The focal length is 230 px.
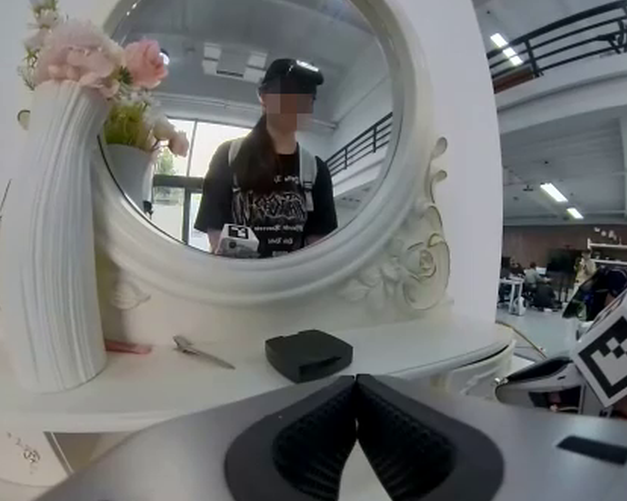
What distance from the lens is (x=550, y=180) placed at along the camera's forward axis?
2.60 meters

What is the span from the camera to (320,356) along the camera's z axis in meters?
0.18

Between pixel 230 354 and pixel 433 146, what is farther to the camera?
pixel 433 146

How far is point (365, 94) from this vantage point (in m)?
0.35

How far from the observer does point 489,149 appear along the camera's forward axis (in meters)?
0.47

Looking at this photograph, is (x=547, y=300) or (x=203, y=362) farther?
(x=547, y=300)

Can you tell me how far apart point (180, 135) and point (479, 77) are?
2.482 feet

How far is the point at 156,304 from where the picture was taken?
22.6 cm

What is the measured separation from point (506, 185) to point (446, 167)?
4.16m

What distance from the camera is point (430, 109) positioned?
0.33 m

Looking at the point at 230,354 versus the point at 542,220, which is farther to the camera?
the point at 542,220

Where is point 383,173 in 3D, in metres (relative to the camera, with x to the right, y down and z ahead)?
(0.103, -0.118, 0.326)

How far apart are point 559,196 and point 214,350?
510.7 centimetres

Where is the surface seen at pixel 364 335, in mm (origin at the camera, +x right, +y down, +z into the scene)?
(65, 113, 284)

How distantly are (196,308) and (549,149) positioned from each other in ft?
12.38

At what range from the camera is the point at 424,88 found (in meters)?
0.32

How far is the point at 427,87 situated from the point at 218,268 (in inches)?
16.90

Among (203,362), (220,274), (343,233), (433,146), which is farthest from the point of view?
(433,146)

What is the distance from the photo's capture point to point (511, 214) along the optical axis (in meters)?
3.31

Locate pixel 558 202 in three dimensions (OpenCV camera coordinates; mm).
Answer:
(4336, -1016, 2702)

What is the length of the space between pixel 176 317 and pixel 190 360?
53 mm

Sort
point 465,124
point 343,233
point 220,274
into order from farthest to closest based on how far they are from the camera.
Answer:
point 465,124, point 343,233, point 220,274

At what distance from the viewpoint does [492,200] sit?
472mm
